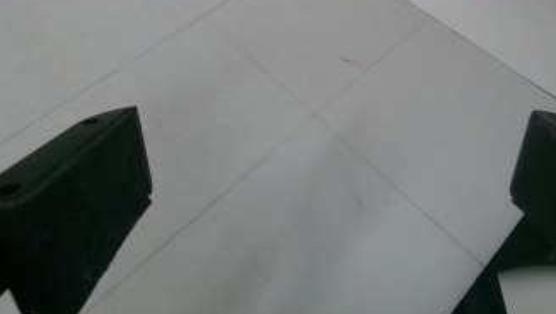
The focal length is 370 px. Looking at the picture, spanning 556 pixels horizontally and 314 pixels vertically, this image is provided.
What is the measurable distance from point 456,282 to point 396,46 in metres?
0.132

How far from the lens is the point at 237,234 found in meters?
0.168

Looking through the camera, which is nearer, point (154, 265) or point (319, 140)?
point (154, 265)

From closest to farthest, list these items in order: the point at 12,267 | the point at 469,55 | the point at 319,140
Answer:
the point at 12,267 < the point at 319,140 < the point at 469,55

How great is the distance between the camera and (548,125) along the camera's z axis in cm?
6.8

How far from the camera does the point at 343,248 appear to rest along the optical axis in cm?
16.5

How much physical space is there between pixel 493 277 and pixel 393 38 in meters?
0.139

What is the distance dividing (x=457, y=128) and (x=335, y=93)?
0.068 m

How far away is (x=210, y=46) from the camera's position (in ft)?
0.694

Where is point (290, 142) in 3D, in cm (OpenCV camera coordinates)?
(0.7, -0.7, 18.7)

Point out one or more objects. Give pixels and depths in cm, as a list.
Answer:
- paper sheet [507,19]: 22.0 cm

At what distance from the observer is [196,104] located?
19.6 cm

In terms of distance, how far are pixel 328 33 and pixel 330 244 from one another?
0.123m

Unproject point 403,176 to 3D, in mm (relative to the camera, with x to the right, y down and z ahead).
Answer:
(62, 10, 179)

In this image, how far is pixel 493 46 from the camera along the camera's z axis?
21.2cm

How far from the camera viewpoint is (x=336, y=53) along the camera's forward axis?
210mm

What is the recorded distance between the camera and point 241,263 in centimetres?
16.2

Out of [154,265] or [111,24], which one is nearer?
[154,265]
